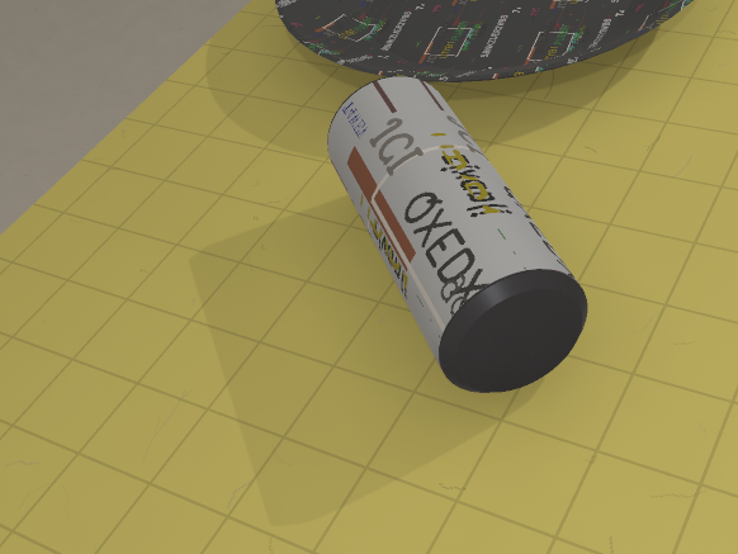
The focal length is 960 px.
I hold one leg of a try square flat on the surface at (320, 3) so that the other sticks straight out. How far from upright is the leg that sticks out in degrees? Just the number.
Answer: 29
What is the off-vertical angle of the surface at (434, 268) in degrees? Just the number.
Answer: 51
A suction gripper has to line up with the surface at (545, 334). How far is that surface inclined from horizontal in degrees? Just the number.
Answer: 90
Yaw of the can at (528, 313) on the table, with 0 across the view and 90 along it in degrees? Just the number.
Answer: 71
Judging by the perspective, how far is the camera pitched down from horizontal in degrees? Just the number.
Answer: 43
